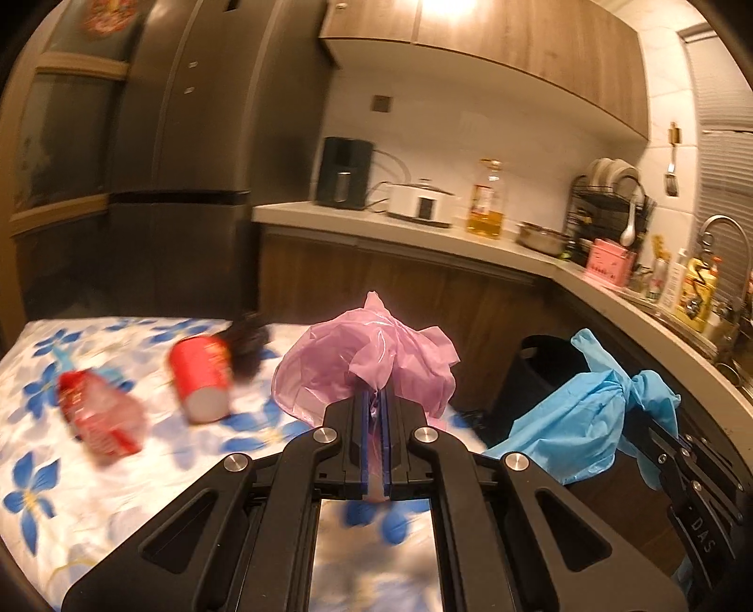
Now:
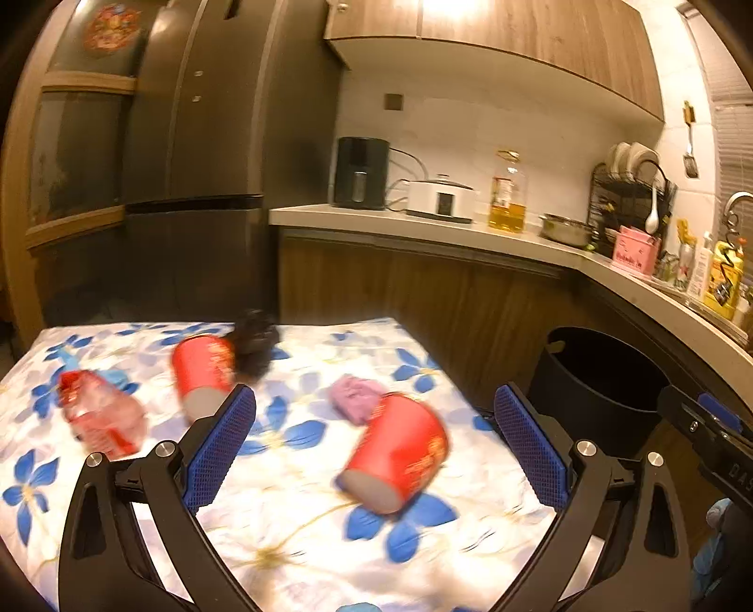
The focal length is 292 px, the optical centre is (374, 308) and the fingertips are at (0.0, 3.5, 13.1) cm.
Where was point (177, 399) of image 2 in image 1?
[174, 398]
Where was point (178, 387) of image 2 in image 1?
[175, 386]
